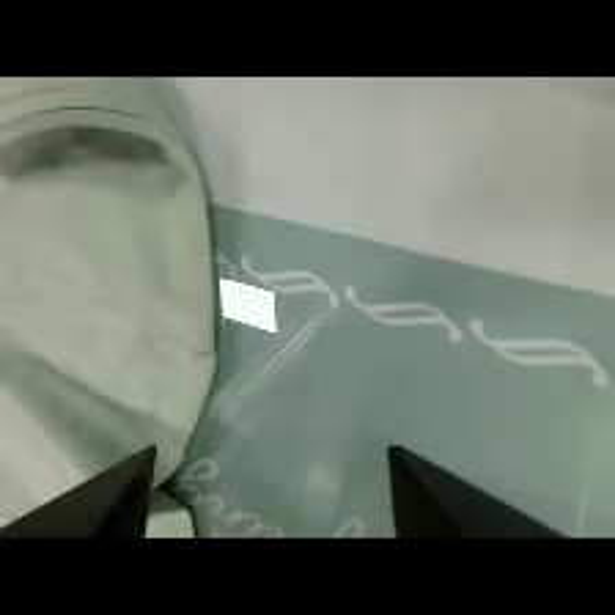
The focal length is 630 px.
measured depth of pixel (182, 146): 7.4 in
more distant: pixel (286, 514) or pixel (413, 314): Pixel (286, 514)
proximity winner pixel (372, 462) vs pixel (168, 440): Pixel (372, 462)
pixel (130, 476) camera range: 6.6 in
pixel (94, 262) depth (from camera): 9.3 in
